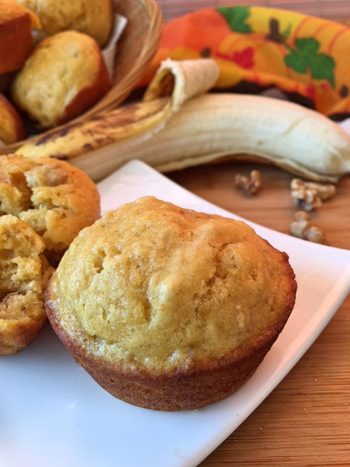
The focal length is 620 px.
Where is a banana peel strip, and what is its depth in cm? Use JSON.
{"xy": [129, 116], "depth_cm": 29.8}
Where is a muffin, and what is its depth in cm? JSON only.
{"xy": [170, 303], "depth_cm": 19.0}
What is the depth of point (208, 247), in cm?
19.8
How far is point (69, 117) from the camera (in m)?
0.301
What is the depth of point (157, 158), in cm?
30.5
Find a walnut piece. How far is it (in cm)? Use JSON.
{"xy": [310, 194], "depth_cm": 28.4}
